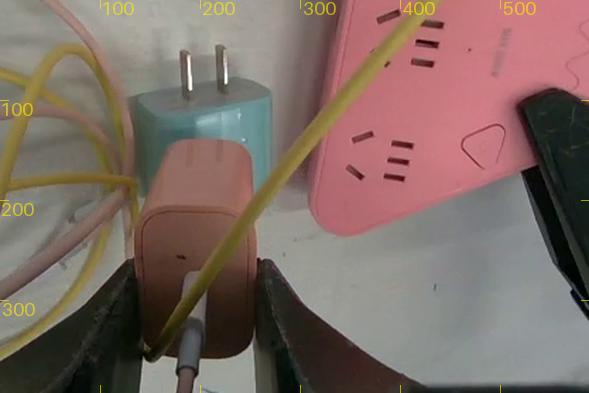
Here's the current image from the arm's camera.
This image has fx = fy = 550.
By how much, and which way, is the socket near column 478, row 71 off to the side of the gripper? right: 90 millimetres
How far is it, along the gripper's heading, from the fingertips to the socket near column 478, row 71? 64 millimetres
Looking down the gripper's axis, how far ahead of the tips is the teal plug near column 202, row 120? 45 millimetres
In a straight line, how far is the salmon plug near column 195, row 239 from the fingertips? 28 millimetres
